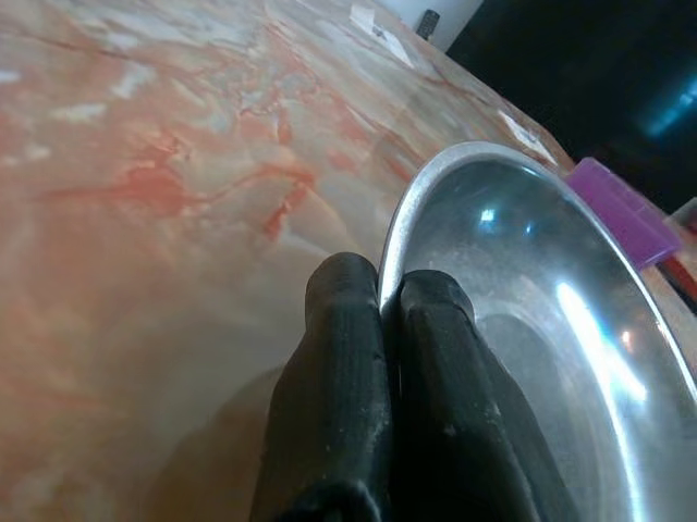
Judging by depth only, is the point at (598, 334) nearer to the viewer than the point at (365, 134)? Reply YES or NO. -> YES
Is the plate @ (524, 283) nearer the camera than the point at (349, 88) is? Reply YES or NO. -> YES
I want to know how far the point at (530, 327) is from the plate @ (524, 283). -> 0.020 metres
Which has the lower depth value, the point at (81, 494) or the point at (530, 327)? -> The point at (81, 494) is the nearer one.
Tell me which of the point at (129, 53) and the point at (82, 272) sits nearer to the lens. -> That's the point at (82, 272).
